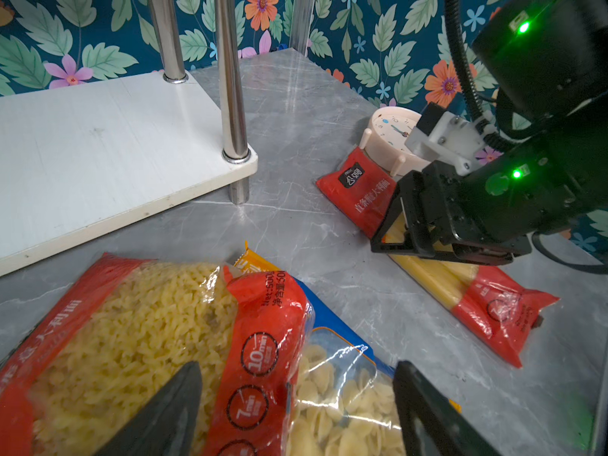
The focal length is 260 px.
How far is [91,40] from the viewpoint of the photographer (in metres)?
0.38

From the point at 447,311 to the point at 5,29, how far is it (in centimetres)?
63.3

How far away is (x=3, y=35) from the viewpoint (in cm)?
32.1

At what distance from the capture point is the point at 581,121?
145 millimetres

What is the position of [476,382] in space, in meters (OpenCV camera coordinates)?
(0.169, 0.142, 0.250)

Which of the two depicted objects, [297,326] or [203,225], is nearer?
[297,326]

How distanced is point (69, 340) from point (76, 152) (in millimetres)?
173

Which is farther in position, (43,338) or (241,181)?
(241,181)

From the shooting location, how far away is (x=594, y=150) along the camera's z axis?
0.458 ft

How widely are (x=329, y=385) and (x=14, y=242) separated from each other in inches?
9.81

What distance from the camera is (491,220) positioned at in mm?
185

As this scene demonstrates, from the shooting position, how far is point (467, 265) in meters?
0.28

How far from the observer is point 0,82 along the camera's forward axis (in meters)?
0.34

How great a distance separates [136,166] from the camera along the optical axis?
242 millimetres

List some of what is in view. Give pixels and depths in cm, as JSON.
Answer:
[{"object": "shelf", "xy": [68, 150], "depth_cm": 23.9}, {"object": "red short-pasta bag", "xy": [128, 335], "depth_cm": 15.6}]

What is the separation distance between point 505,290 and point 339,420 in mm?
223

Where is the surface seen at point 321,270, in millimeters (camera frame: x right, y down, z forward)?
(19, 45, 289)

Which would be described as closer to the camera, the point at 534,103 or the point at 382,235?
the point at 534,103
